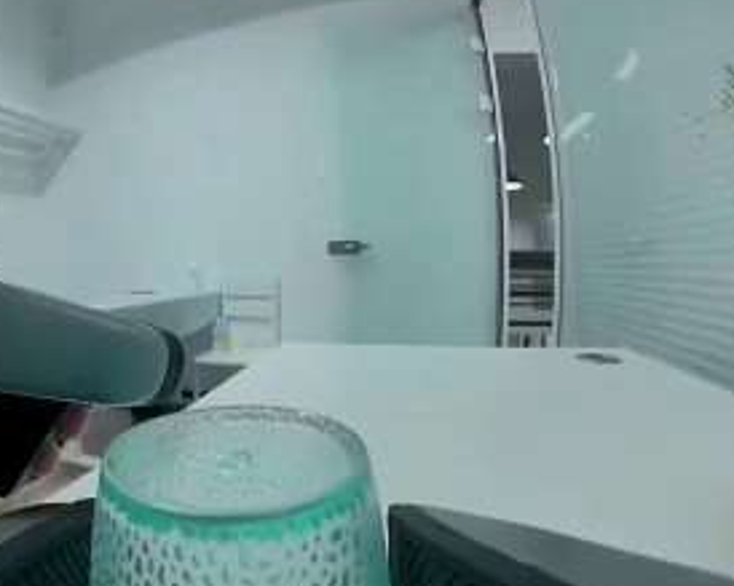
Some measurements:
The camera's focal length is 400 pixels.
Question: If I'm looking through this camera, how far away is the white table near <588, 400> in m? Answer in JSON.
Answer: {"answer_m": 0.44}

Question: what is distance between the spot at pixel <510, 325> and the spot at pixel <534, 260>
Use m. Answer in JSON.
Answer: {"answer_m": 0.40}

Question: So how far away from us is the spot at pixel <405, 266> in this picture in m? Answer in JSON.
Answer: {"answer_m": 2.25}

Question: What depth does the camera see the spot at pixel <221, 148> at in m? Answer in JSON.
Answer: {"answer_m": 2.29}

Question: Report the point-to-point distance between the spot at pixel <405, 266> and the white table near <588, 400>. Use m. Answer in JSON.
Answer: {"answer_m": 1.83}

